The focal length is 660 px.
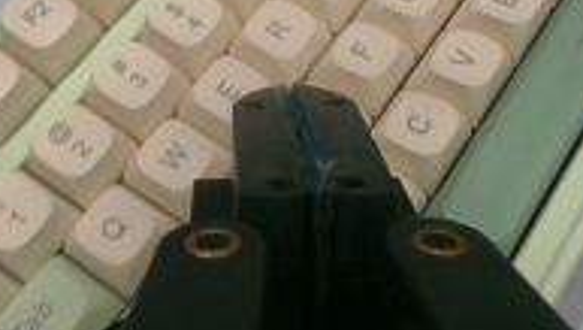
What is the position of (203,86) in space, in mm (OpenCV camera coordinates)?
(-19, -17, 140)

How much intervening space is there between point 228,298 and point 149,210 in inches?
2.54

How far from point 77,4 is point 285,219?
3.57 inches

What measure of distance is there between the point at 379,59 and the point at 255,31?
0.091ft

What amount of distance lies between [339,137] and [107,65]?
0.214 ft

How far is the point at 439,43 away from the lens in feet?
0.47

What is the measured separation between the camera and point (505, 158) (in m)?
0.13

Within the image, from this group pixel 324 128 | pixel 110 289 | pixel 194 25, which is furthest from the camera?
pixel 194 25

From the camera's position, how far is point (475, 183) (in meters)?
0.13

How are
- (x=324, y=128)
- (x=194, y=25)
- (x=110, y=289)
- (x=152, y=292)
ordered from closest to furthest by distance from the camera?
(x=152, y=292)
(x=324, y=128)
(x=110, y=289)
(x=194, y=25)

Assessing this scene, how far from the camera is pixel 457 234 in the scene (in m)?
0.08

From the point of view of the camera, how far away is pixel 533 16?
0.15 metres

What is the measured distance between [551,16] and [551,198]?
0.05 metres

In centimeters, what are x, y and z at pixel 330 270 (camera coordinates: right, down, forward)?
(0.5, 1.4, 8.6)

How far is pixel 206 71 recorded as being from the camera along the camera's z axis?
0.14m

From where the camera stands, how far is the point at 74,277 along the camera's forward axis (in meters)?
0.12

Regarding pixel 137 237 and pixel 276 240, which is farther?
pixel 137 237

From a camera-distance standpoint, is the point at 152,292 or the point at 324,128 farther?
the point at 324,128

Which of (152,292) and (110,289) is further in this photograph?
(110,289)

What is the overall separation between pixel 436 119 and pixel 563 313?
0.05m

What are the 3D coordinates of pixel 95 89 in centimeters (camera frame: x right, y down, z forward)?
(-4.2, -1.6, 13.8)

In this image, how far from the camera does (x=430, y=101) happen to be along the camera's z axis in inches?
5.38

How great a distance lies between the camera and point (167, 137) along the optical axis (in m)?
0.14
